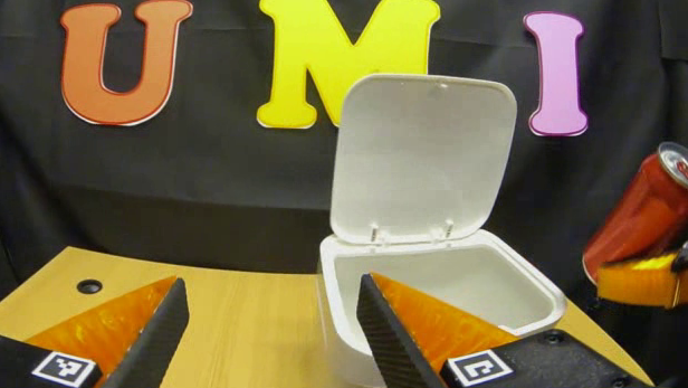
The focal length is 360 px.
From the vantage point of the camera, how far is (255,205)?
689mm

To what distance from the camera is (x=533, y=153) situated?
70.2 cm

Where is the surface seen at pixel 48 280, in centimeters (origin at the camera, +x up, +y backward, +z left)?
(-22.9, -50.8, 55.6)

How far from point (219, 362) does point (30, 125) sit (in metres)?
0.68

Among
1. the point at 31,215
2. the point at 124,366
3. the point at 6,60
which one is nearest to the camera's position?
the point at 124,366

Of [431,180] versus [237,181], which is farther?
[237,181]

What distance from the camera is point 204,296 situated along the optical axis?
1.992 feet

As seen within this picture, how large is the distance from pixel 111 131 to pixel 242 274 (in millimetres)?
431

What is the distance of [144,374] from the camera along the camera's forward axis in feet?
0.28

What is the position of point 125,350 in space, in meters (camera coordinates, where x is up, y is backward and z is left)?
(-0.057, -0.083, 0.060)

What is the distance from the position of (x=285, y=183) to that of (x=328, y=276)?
1.276ft

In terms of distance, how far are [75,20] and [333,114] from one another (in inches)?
23.11

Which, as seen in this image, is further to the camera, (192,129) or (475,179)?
(192,129)

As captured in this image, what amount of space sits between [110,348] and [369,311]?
9.8 centimetres

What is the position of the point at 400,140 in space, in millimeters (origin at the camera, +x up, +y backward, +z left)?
(58, -343, -56)

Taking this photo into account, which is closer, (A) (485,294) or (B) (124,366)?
(B) (124,366)

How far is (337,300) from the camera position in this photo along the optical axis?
297mm

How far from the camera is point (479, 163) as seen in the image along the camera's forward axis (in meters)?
0.37

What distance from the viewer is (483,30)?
0.64 meters

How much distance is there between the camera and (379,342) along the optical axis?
12.3 cm

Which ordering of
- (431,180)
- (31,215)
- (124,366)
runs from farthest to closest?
(31,215) > (431,180) > (124,366)

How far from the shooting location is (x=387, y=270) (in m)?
0.38

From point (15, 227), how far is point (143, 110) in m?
0.52
